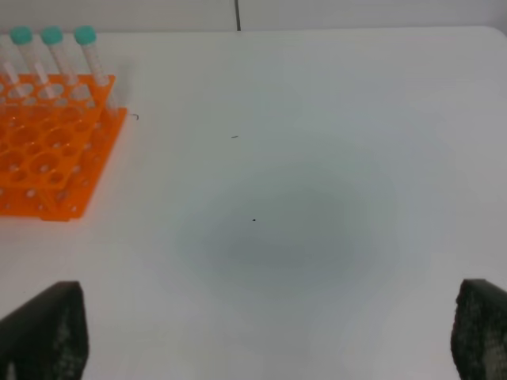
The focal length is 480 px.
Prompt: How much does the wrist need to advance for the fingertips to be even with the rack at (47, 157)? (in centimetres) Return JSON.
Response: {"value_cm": 35.7}

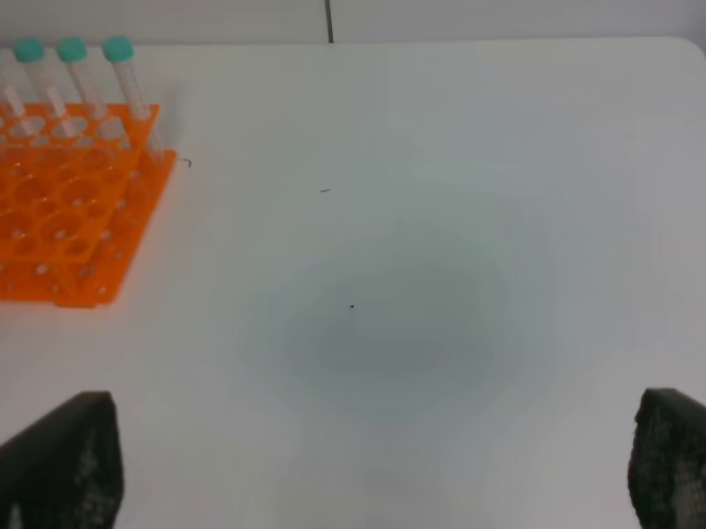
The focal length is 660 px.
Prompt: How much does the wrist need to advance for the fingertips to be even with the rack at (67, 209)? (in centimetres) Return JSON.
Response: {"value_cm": 36.0}

